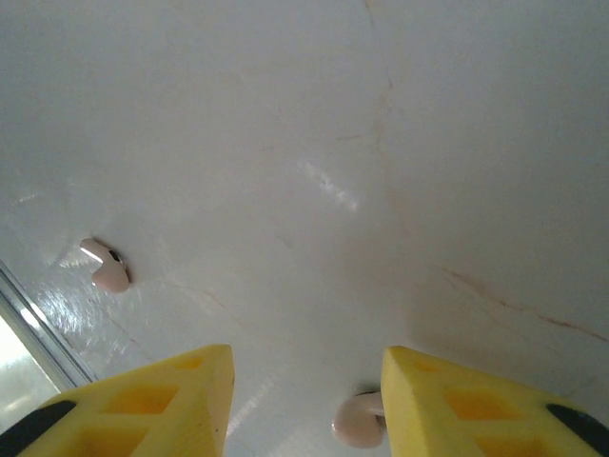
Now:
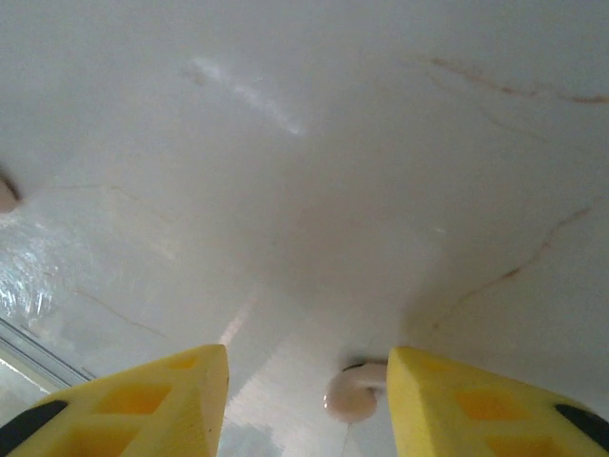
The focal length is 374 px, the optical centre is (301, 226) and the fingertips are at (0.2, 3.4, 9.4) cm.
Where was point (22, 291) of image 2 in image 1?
[88, 331]
